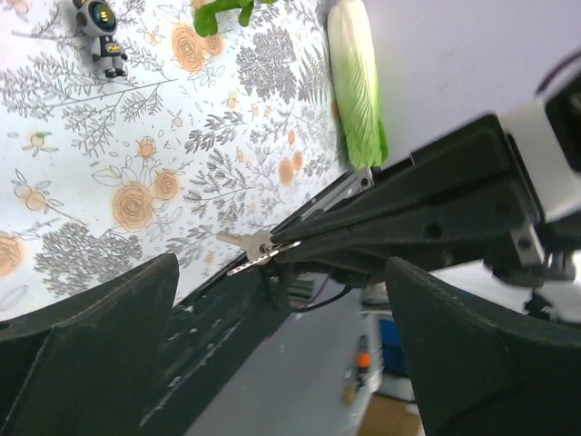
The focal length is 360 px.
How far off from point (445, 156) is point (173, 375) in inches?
12.62

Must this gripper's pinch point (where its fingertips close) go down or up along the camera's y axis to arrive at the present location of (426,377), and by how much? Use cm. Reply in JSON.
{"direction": "down", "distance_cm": 3.0}

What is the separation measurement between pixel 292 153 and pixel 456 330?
0.470 metres

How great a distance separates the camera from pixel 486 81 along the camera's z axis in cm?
58.7

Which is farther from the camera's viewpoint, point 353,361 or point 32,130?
point 353,361

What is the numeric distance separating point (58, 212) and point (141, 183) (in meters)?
0.075

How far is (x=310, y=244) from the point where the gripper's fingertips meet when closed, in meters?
0.039

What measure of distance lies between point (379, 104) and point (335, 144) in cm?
11.8

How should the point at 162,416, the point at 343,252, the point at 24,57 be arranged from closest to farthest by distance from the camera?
the point at 343,252, the point at 24,57, the point at 162,416

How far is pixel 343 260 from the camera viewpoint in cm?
21.4

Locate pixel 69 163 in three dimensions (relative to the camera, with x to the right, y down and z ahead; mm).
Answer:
(-159, -43, 263)

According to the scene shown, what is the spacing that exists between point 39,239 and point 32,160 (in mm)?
55

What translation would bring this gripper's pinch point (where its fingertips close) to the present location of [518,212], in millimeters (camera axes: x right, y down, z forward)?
(110, -22, 14)

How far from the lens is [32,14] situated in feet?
0.784

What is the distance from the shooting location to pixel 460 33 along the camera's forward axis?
57.7 centimetres

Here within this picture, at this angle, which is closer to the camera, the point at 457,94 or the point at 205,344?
the point at 205,344

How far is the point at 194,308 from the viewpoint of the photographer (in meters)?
0.380

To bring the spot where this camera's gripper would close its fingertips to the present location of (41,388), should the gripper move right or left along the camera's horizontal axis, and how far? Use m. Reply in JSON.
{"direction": "left", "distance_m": 0.045}

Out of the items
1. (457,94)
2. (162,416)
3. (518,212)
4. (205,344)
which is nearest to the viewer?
(518,212)

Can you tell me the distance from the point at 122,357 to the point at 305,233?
107mm

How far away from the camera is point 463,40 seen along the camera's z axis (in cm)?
57.9

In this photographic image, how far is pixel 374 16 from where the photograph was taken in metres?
0.625

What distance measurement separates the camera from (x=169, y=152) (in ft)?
1.120

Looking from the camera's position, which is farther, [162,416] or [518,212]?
[162,416]

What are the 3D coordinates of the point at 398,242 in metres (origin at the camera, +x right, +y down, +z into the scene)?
(0.059, 0.011, 0.183)

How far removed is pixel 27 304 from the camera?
0.793 feet

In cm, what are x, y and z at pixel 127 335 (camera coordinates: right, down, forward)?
(-4.6, 3.4, 10.5)
